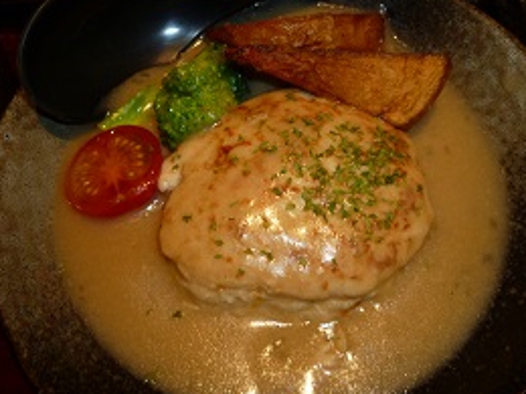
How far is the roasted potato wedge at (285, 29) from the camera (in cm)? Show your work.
Edges: (209, 32), (385, 31)
Real span ≈ 8.2 cm
Apparent span = √((385 − 209)² + (32 − 31)²) = 176 px
Focal length ≈ 510 px
Depth = focal length × real span ÷ apparent span = 510 × 8.2 ÷ 176 = 23.8 cm
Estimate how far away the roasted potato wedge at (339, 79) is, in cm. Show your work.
Edges: (226, 54), (449, 64)
Real span ≈ 9.8 cm
Apparent span = √((449 − 226)² + (64 − 54)²) = 223 px
Depth = focal length × real span ÷ apparent span = 510 × 9.8 ÷ 223 = 22.4 cm
